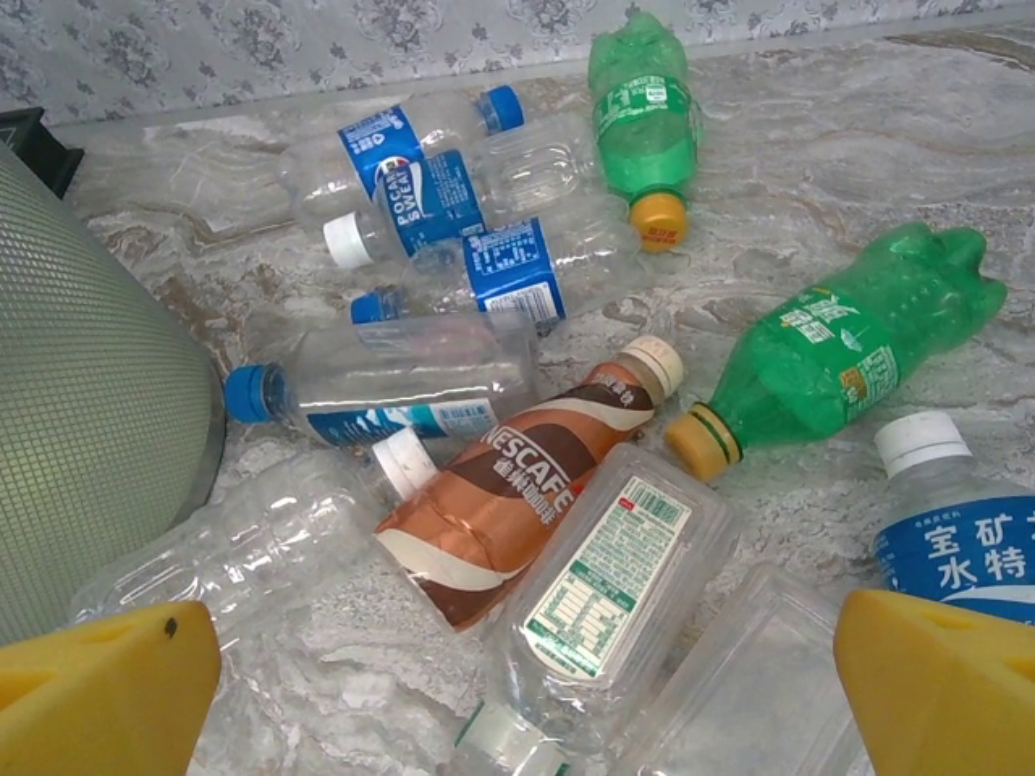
Adding atmospheric haze in post, where far objects fade toward gray, which of the blue label at pixel x=382, y=144 or the brown bottle at pixel x=469, y=534 would keep more of its original color?

the brown bottle

For a person standing opposite the camera and facing it, which side of the green bottle at pixel x=838, y=346 is the brown bottle at pixel x=469, y=534 on from their point of view, right or left?

right

If the brown bottle at pixel x=469, y=534 gets picked up only if it is not closer to the camera than the blue label at pixel x=382, y=144, does the brown bottle at pixel x=469, y=534 get picked up?

no

Is the blue label at pixel x=382, y=144 the wrong answer to 'which is more to the left in this image, the blue label at pixel x=382, y=144 or the green bottle at pixel x=838, y=346?'

no

In a coordinate system for this image where y increases upward, would the green bottle at pixel x=838, y=346 get a higher y value than the brown bottle at pixel x=469, y=534?

yes

